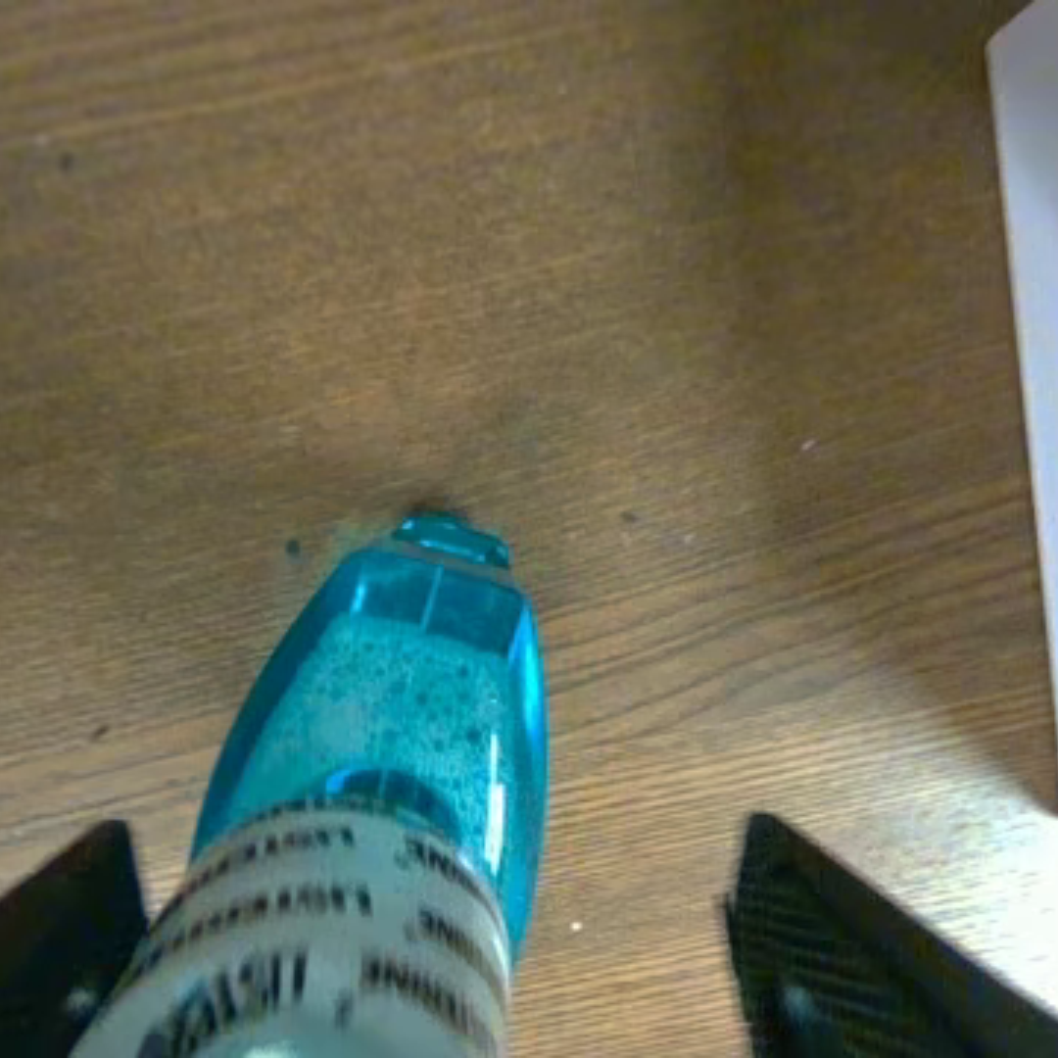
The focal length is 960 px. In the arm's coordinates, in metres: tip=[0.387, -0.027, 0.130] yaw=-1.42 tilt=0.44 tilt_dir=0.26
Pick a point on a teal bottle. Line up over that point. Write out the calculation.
Teal bottle: at (383, 721)
Going straight down, the gripper lands at: (436, 868)
Offset right in the image ~ -0.005 m
Offset up in the image ~ 0.015 m
Image right, in the arm's axes = (cos(yaw), sin(yaw)) = (cos(-1.42), sin(-1.42)) = (0.150, -0.989)
Image up, in the arm's axes = (-sin(yaw), cos(yaw)) = (0.989, 0.150)
Move = offset right * image right + offset up * image up = -0.005 * (0.150, -0.989) + 0.015 * (0.989, 0.150) = (0.014, 0.007) m
Goal = tip + move = (0.387, -0.027) + (0.014, 0.007) = (0.401, -0.020) m
Length of the move = sqrt(0.014**2 + 0.007**2) = 0.016 m
Lined up before moving (within 0.02 m)? 0.016 < 0.02, so yes
